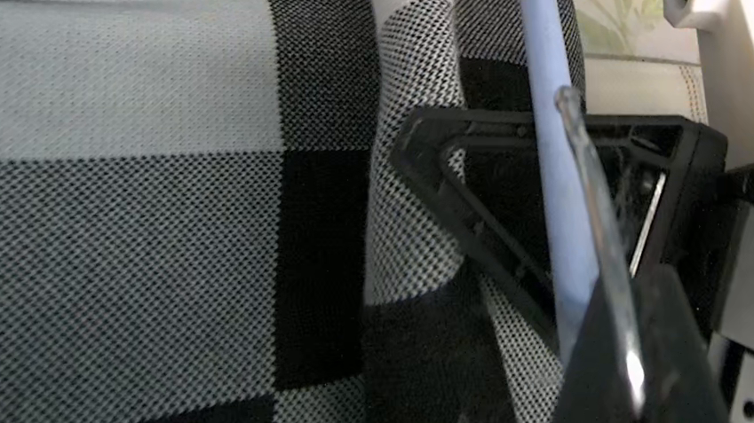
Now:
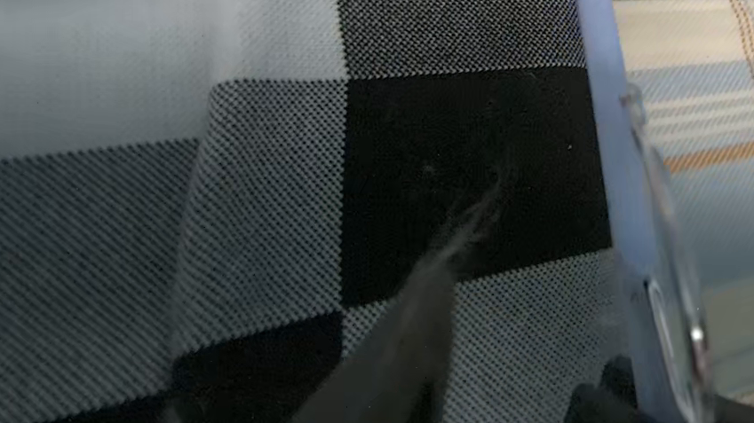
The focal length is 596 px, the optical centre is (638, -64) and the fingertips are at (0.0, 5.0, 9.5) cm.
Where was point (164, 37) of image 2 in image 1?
[186, 50]
